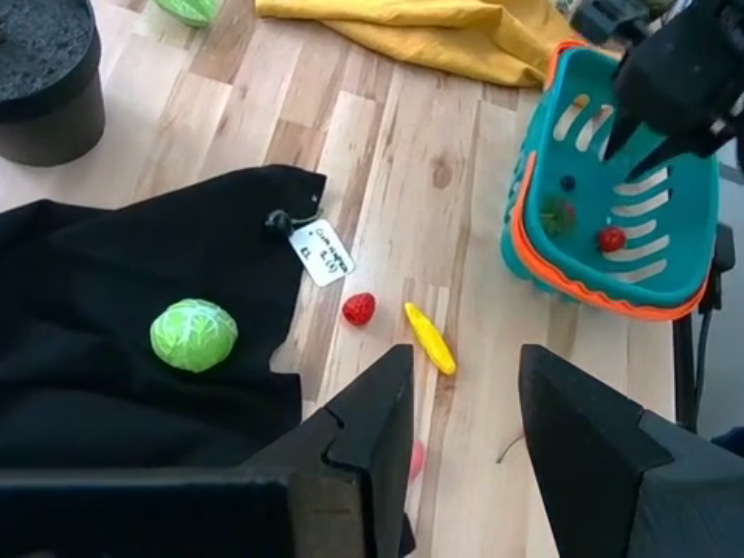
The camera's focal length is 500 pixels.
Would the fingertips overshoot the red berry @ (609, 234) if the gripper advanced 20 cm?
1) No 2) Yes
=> 1)
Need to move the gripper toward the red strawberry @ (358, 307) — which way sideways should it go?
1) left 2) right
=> 1)
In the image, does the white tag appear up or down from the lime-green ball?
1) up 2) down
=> 1)
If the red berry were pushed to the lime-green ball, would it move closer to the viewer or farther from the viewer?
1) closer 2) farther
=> 1)
